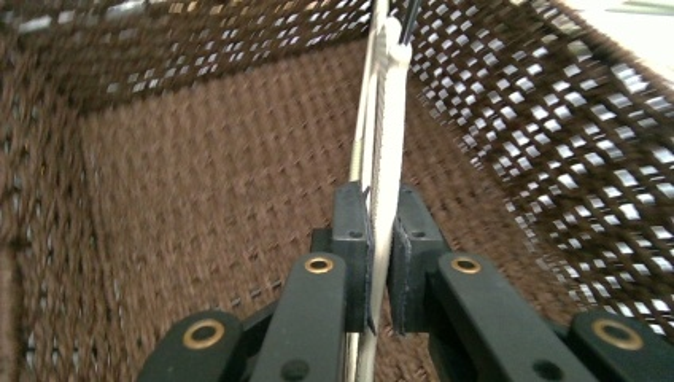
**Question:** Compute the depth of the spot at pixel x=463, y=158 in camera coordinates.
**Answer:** 252 mm.

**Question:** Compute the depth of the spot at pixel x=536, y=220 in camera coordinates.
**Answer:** 218 mm.

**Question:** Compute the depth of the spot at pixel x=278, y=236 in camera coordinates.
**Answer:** 222 mm.

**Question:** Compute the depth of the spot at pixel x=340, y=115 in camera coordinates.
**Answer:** 271 mm.

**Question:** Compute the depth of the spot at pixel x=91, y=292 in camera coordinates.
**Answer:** 187 mm.

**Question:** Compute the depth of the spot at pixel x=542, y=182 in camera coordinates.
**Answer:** 200 mm.

